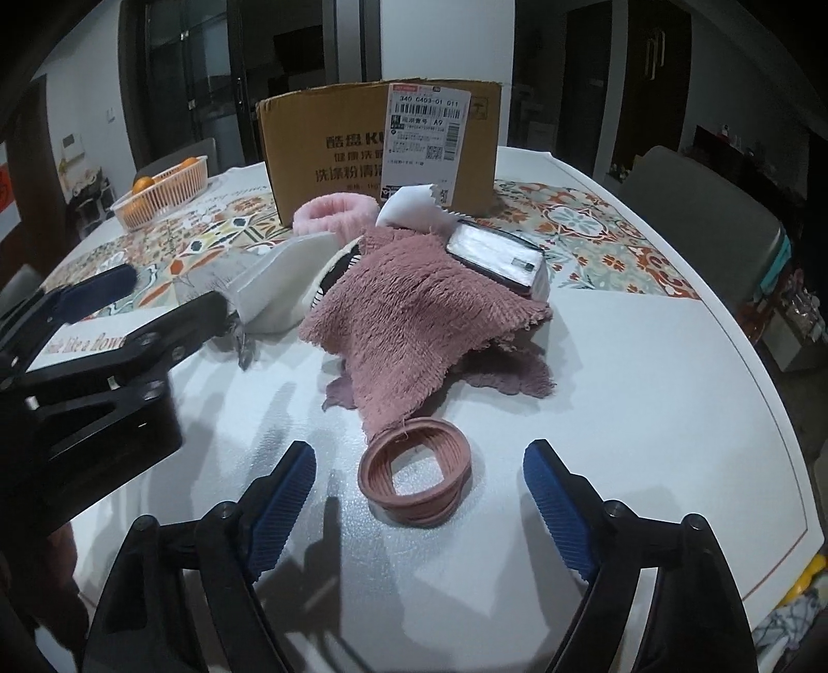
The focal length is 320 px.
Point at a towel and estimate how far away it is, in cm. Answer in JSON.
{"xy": [414, 316], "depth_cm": 14.2}
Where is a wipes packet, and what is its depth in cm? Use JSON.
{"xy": [497, 257], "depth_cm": 15.1}
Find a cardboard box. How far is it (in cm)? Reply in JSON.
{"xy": [378, 150], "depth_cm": 25.3}
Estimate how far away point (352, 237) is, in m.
0.21
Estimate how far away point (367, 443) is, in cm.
14.9
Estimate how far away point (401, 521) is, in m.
0.12
